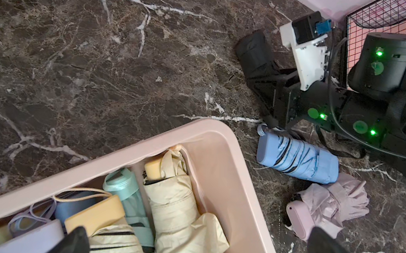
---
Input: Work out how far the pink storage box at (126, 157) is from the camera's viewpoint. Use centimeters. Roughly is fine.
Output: ~18 centimetres
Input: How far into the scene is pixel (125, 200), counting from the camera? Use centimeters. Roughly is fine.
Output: ~27 centimetres
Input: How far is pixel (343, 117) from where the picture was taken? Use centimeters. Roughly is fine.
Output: ~28 centimetres
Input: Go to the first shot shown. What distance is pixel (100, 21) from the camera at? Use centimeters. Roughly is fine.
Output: ~32 centimetres
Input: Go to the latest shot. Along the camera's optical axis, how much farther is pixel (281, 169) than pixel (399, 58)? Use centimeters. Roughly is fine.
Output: ~18 centimetres
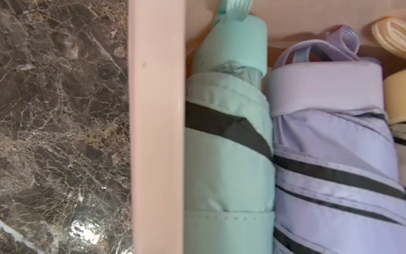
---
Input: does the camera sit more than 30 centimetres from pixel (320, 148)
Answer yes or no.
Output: No
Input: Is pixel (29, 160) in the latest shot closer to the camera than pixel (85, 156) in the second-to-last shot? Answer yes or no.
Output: Yes
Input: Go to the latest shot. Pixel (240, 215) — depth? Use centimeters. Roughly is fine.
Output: ~11 centimetres
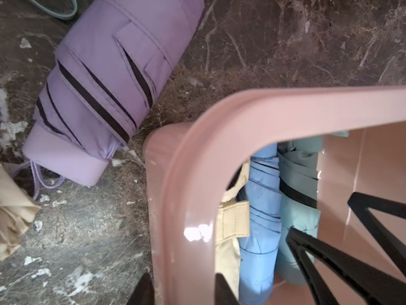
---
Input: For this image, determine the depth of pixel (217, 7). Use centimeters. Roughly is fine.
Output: ~20 centimetres
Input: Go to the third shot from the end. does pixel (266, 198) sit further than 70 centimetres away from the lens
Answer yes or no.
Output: No
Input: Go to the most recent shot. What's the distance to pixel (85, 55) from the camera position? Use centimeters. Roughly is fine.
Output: ~12 centimetres
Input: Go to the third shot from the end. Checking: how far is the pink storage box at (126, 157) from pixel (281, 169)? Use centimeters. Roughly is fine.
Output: ~29 centimetres
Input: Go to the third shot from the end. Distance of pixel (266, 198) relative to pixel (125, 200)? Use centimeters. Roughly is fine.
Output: ~25 centimetres
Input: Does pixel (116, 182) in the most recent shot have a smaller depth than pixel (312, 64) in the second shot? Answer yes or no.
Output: No
